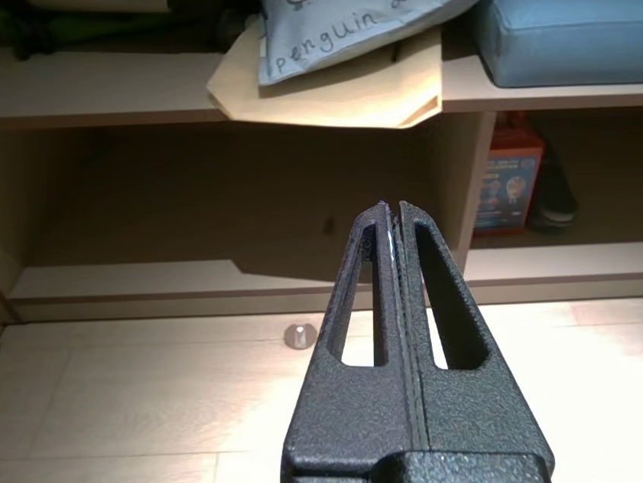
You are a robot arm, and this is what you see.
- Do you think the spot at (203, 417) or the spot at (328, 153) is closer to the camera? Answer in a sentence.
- The nearer one is the spot at (203, 417).
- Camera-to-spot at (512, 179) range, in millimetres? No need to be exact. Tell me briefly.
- Approximately 838 mm.
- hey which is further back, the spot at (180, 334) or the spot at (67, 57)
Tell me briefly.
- The spot at (180, 334).
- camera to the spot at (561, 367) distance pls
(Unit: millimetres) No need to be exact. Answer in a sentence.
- I'd say 808 mm.
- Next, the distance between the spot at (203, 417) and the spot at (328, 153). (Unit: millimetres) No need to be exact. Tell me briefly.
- Roughly 620 mm in a straight line.
